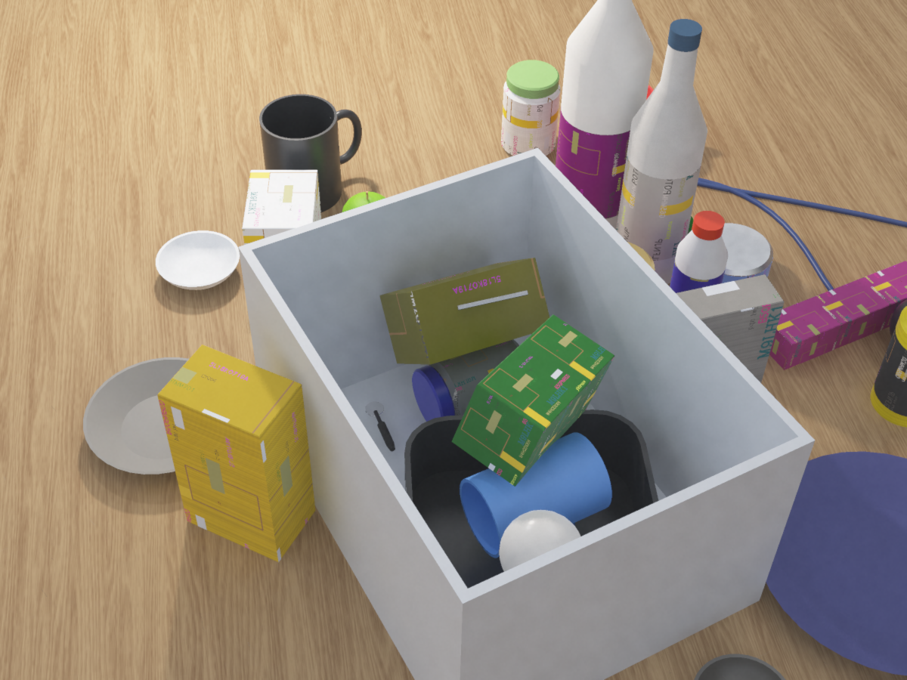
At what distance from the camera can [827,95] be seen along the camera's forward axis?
1.623 metres

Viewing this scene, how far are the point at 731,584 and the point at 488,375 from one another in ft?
0.874

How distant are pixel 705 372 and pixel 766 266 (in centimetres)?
35.9

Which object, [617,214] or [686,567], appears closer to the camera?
[686,567]

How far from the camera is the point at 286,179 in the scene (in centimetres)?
136.2

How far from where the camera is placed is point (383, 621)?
107.0 centimetres

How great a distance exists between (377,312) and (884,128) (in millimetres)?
754

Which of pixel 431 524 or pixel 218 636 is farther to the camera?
pixel 431 524

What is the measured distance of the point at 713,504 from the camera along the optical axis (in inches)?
36.43

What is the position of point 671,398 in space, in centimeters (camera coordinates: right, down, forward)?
(19.0, 5.1, 109.6)

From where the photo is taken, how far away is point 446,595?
866 mm

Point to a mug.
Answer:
[311,150]

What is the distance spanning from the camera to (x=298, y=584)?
1102 millimetres

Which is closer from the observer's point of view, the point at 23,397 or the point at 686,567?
the point at 686,567

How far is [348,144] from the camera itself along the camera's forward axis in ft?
5.046

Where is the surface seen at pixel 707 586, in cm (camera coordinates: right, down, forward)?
(20.6, 20.0, 102.0)

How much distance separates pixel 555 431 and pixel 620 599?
16.2cm

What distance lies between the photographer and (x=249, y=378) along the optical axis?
40.69 inches
